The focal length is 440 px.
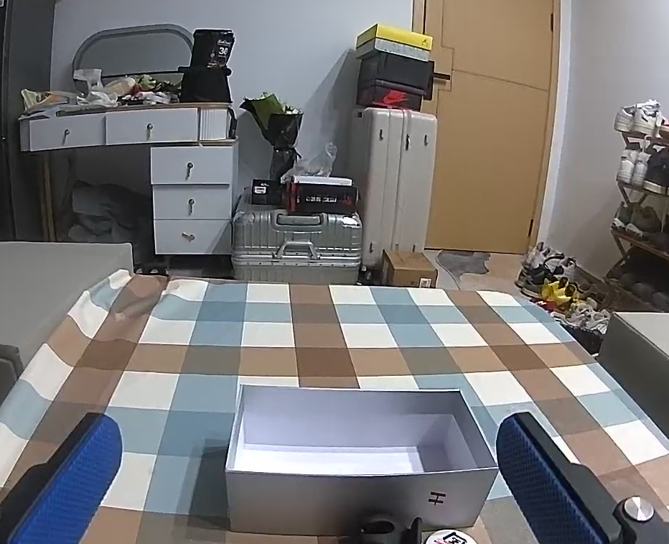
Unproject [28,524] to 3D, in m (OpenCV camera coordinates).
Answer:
(-0.054, 0.045, 0.055)

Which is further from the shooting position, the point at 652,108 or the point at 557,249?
the point at 557,249

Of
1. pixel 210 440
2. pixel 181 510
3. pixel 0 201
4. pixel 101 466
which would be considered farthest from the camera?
pixel 0 201

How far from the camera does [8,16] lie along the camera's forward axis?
4.131 feet

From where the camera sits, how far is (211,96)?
165.7 centimetres

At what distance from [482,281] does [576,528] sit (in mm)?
2087

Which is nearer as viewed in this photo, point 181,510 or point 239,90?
point 181,510

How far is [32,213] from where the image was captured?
1722mm

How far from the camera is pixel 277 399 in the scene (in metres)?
0.34

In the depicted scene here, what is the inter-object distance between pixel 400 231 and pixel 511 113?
109.1cm

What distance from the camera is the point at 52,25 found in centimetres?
168.4

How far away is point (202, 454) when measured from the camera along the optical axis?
334 mm

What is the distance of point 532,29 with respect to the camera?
81.21 inches

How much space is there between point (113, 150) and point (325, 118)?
1.07 metres

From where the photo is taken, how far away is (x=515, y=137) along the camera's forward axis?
2281 millimetres

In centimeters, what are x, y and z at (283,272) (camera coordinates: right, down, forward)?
(-18.3, 0.0, 159.9)

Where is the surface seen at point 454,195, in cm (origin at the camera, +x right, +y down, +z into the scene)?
(66.2, -42.2, 236.3)

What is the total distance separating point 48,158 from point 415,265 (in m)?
1.69

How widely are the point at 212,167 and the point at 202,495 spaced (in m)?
1.57

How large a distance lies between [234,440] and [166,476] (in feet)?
0.28

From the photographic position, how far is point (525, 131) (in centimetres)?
227.4

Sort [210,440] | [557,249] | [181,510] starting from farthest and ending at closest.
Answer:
[557,249], [210,440], [181,510]
